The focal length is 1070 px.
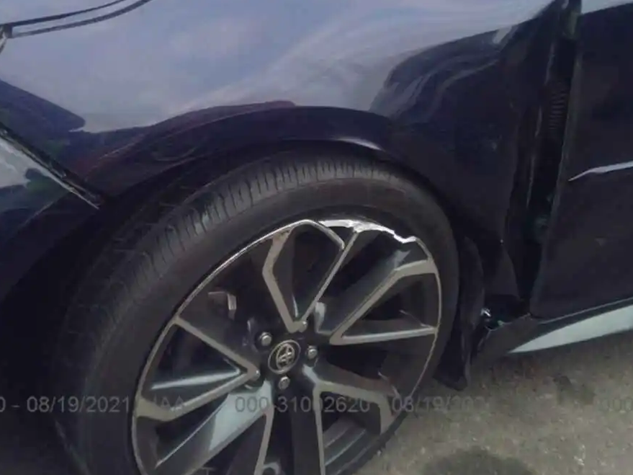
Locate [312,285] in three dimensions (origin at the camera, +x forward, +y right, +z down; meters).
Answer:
(1.80, -0.01, 0.08)

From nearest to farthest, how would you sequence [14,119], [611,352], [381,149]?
[14,119]
[381,149]
[611,352]

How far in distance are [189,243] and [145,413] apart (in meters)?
0.31

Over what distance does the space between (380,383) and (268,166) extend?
0.56m

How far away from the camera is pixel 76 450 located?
175cm

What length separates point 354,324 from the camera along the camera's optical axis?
6.27ft

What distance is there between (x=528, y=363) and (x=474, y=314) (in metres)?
0.53

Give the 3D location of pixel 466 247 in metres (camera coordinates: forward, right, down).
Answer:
(1.97, 0.27, 0.02)

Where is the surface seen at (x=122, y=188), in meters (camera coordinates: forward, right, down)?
(1.52, -0.28, -0.07)

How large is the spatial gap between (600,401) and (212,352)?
41.4 inches

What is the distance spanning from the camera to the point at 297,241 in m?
1.75

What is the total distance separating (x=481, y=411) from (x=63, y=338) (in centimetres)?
106

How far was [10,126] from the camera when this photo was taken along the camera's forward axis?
1431 mm

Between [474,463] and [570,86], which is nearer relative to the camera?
[570,86]

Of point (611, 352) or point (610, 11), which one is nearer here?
point (610, 11)

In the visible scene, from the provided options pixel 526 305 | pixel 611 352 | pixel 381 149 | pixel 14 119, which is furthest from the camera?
pixel 611 352

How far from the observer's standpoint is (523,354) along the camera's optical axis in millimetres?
2395

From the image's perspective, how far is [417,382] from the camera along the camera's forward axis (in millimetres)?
2081

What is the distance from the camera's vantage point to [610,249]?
2.07 meters

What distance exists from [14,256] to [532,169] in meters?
0.91

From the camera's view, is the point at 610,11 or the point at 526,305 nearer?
the point at 610,11

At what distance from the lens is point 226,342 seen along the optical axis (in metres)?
1.76

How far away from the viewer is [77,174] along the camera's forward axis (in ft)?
4.85
